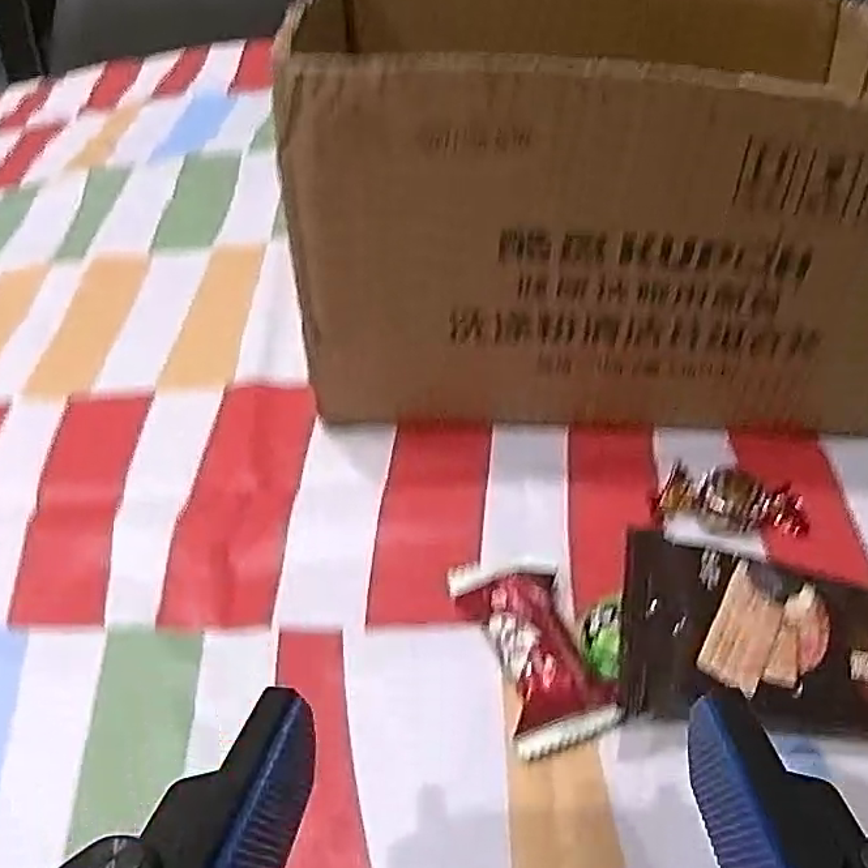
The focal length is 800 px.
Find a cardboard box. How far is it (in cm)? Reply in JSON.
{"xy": [601, 192], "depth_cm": 22.4}
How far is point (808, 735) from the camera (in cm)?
23.6
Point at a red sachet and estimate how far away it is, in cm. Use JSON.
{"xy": [564, 705], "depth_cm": 22.9}
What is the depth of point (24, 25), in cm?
121.3
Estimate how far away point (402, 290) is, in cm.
25.4
